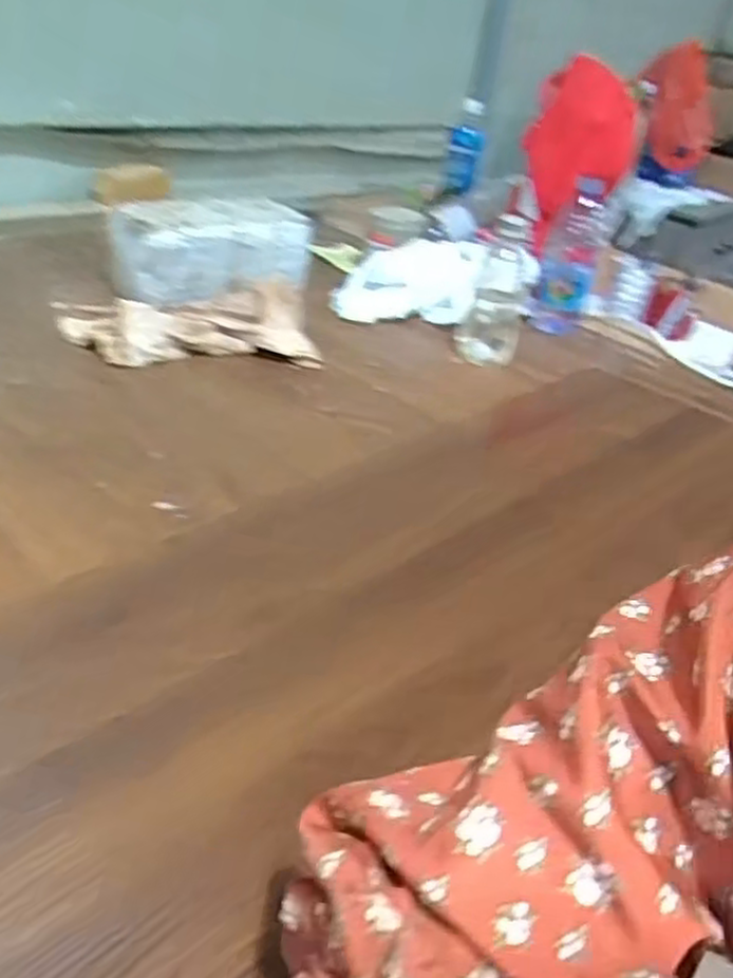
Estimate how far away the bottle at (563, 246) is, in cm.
102.5
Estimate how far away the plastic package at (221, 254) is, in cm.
97.8
